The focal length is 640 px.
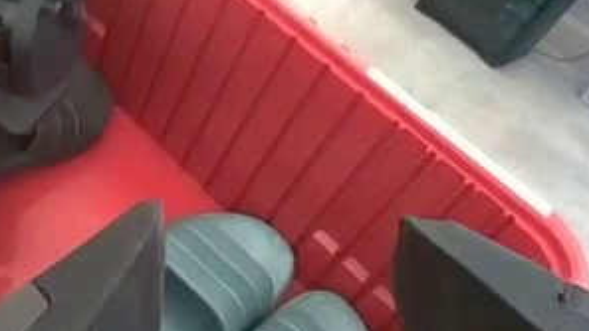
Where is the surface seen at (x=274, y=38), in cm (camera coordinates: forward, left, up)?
(47.9, 1.6, 9.5)

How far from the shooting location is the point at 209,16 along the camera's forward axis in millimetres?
504

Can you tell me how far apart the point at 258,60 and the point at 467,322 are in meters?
0.427

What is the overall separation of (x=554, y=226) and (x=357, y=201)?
135 millimetres

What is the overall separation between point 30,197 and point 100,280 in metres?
0.476

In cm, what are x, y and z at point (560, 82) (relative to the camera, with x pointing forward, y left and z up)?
(299.5, -116.9, 37.7)

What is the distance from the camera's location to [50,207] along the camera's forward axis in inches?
20.17

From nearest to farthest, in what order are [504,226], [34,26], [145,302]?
[145,302] → [34,26] → [504,226]

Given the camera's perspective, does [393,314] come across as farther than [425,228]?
Yes

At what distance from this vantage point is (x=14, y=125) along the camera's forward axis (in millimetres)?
396

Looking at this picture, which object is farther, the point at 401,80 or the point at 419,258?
the point at 401,80

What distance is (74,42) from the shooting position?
363 millimetres

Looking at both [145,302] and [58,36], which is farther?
[58,36]

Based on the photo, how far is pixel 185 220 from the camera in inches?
19.97

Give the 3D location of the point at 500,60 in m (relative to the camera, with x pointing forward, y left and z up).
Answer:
(2.808, -0.859, 0.449)

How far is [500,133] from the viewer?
2523 millimetres

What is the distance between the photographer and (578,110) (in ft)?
9.475

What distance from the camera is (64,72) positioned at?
36.4 cm

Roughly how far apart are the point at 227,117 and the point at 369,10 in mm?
2276

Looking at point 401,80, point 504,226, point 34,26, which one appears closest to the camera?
point 34,26

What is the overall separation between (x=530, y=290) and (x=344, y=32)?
249.9cm

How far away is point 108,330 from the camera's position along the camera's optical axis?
0.229 feet

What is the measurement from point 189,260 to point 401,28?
239.3 centimetres
